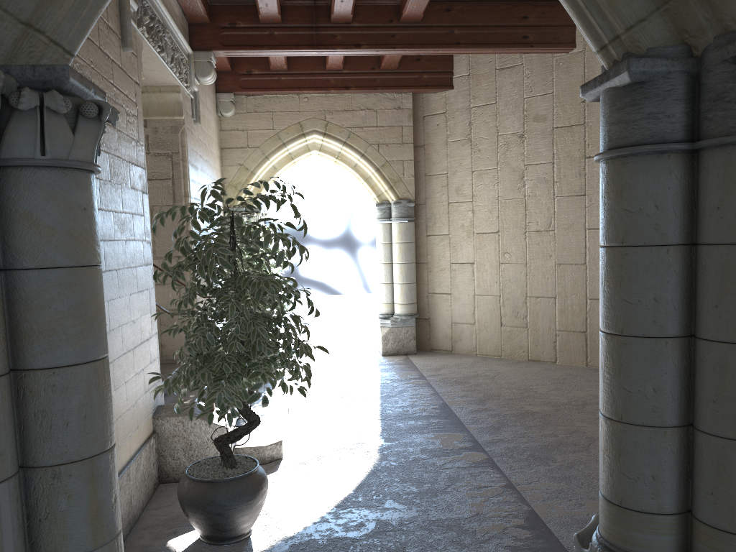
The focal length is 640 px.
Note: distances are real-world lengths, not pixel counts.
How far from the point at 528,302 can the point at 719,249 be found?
5.23m

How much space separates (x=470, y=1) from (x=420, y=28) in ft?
1.60

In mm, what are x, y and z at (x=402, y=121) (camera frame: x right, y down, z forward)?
(380, -2053, 7082)

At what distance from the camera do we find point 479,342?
23.2 feet

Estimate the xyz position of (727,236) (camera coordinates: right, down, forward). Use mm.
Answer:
(836, -162, 1483)

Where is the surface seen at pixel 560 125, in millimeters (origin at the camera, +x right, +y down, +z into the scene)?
(1889, -1771, 6255)

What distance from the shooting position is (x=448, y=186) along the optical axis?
23.4 feet

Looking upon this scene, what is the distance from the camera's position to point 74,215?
1495 millimetres

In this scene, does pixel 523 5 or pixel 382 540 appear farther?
pixel 523 5

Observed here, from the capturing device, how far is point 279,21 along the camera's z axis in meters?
5.26

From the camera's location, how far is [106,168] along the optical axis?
293 centimetres

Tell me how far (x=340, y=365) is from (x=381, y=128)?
2659 millimetres

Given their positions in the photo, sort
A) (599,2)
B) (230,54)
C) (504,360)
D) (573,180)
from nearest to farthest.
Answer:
(599,2)
(230,54)
(573,180)
(504,360)

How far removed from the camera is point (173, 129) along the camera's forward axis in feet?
16.1

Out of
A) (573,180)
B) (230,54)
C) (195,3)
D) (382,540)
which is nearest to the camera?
(382,540)

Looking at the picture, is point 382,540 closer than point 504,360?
Yes

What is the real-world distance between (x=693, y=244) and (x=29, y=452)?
1689 millimetres

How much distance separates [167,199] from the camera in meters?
4.96

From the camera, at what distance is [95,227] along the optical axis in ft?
5.16

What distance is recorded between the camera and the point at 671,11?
1517 mm

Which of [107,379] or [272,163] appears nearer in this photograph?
[107,379]

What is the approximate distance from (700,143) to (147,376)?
2.92 metres

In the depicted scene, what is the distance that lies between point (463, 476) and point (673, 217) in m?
2.30
